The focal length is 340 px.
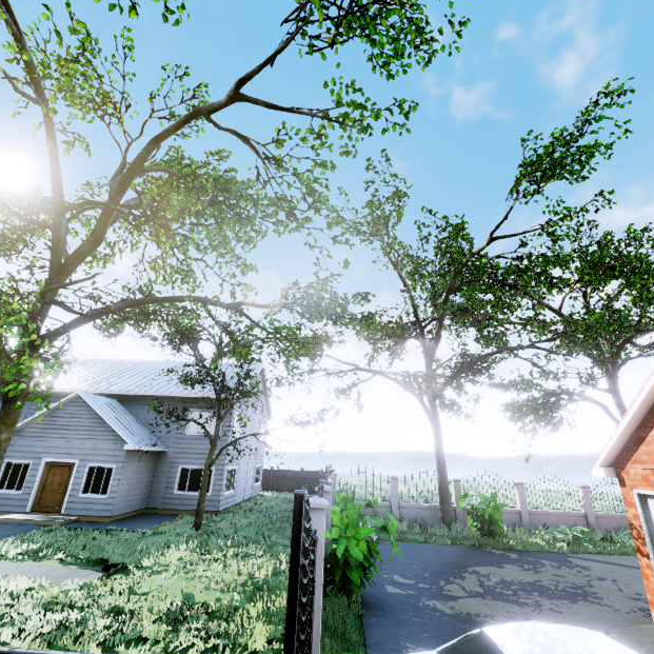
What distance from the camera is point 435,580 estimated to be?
1014 centimetres

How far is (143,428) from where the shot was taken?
1876 cm

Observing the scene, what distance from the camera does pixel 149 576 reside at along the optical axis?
8.93m

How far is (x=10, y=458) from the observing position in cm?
1603

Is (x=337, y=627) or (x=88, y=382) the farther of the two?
(x=88, y=382)

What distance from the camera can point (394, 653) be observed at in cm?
621

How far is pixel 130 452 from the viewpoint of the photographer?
53.2 feet

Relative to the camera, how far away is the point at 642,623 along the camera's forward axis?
784 cm

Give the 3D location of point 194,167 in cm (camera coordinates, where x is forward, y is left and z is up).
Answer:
(753, 296, 355)

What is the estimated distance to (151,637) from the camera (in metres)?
6.49

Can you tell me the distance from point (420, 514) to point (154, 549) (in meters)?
12.7

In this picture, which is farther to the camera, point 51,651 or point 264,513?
point 264,513

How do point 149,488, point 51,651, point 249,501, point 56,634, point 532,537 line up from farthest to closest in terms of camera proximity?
point 249,501
point 149,488
point 532,537
point 56,634
point 51,651

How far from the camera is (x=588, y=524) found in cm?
1705

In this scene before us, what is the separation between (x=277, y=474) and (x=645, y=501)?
26702mm

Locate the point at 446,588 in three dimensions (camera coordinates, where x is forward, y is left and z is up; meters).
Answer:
(9.58, -3.38, -7.40)

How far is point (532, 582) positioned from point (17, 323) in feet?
47.0

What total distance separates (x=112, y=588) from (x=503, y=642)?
9.18 metres

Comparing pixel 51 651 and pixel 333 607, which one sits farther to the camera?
pixel 333 607

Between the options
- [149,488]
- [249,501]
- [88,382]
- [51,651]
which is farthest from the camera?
[249,501]

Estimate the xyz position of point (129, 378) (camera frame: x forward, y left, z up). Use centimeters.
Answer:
(2161, 1261, -327)

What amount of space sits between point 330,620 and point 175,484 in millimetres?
13706

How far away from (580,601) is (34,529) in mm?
18695
